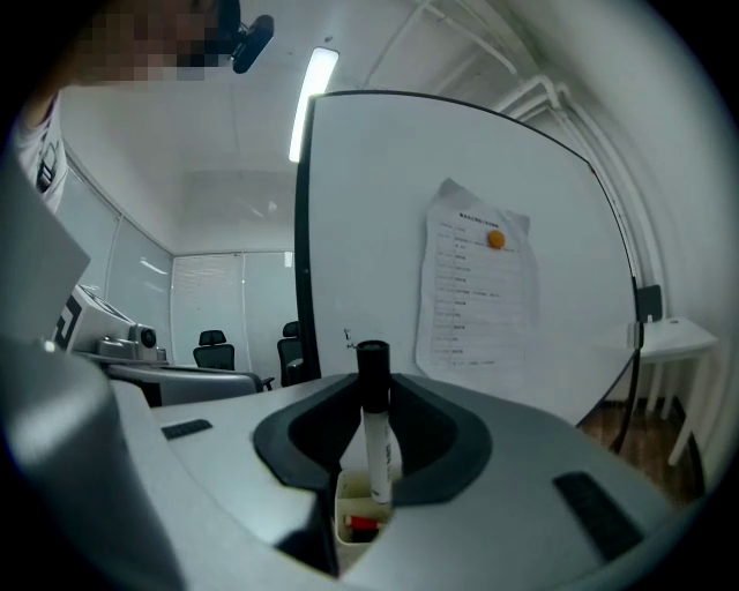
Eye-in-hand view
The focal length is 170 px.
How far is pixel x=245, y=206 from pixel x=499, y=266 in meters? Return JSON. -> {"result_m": 3.41}
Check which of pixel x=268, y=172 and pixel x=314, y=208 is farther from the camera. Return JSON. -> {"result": "pixel x=268, y=172"}
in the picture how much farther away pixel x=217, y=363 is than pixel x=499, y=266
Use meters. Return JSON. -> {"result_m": 1.37}
